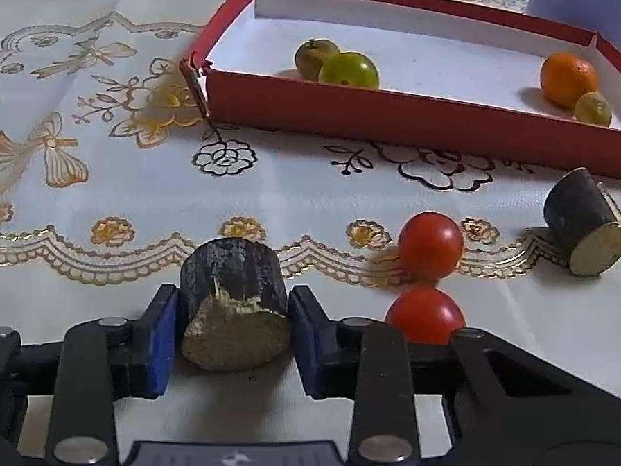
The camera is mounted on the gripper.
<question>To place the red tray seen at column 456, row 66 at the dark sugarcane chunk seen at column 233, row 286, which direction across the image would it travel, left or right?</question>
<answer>Left.</answer>
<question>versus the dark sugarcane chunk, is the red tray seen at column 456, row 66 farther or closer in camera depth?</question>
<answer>Farther.</answer>
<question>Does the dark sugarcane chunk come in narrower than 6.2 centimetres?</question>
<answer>Yes.</answer>
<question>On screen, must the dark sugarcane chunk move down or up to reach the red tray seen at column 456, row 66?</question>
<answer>Up.</answer>
